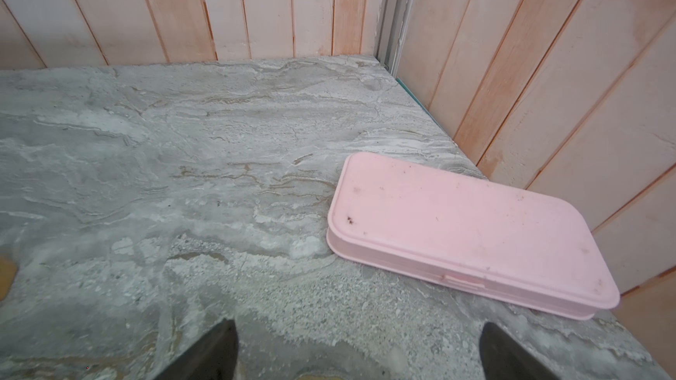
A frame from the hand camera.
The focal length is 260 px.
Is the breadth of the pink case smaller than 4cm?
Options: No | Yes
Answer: No
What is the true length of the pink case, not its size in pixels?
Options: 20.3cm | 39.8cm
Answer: 20.3cm
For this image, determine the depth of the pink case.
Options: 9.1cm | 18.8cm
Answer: 18.8cm
